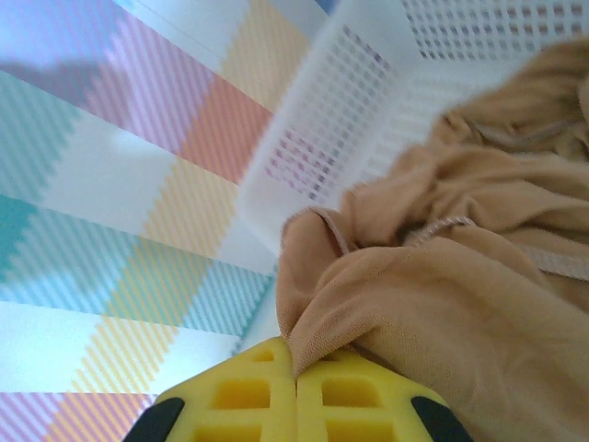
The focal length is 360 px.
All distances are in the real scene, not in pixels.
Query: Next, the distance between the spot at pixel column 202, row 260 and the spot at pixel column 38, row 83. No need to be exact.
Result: 22 centimeters
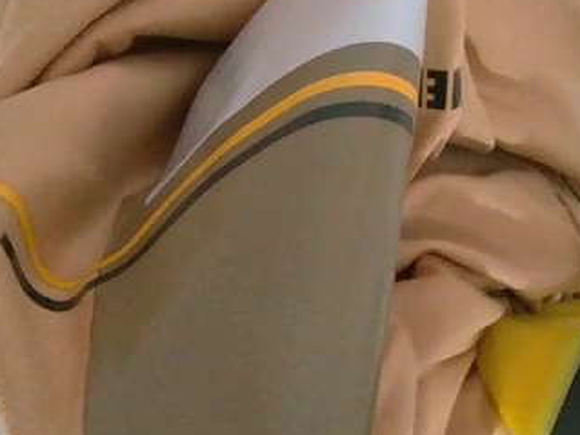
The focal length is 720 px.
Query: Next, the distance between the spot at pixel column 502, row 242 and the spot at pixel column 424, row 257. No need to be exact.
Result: 2 centimeters
